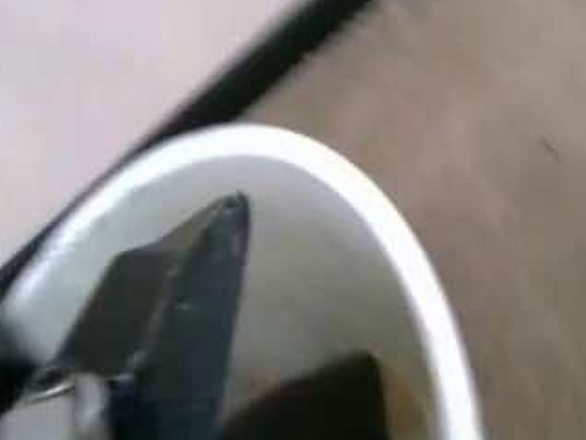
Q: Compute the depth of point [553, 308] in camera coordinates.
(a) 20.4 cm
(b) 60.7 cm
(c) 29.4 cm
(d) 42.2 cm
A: (d) 42.2 cm
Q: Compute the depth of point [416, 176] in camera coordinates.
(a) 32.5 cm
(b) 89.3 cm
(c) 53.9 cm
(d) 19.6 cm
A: (c) 53.9 cm
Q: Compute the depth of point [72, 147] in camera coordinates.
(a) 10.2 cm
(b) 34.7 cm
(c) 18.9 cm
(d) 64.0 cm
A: (d) 64.0 cm
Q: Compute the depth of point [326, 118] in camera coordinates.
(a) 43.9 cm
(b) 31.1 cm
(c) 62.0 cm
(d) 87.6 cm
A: (c) 62.0 cm
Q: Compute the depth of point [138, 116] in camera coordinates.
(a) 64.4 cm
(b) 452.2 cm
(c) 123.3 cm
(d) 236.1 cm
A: (a) 64.4 cm
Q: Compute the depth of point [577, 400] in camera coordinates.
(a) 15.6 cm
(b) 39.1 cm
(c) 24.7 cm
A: (b) 39.1 cm
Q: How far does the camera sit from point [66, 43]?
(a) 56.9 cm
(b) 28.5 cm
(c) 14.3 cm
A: (a) 56.9 cm
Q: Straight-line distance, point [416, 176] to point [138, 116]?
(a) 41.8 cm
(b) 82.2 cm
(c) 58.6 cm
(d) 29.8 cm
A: (d) 29.8 cm
